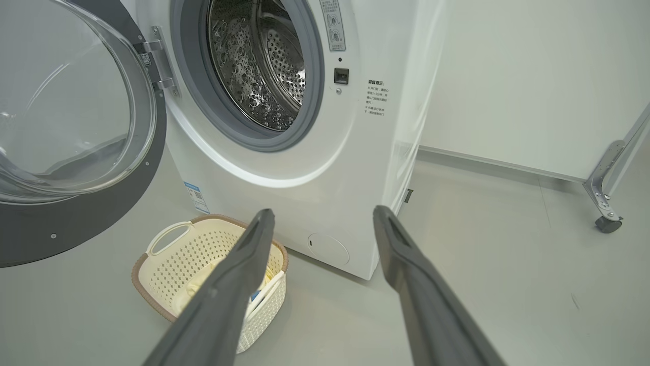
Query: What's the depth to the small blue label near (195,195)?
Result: About 29.1 in
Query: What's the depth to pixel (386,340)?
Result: About 19.8 in
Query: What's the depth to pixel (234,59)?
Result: About 21.6 in
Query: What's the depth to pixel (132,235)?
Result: About 29.5 in
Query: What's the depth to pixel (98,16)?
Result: About 15.4 in
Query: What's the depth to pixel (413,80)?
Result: About 13.4 in
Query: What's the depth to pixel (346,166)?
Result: About 16.8 in
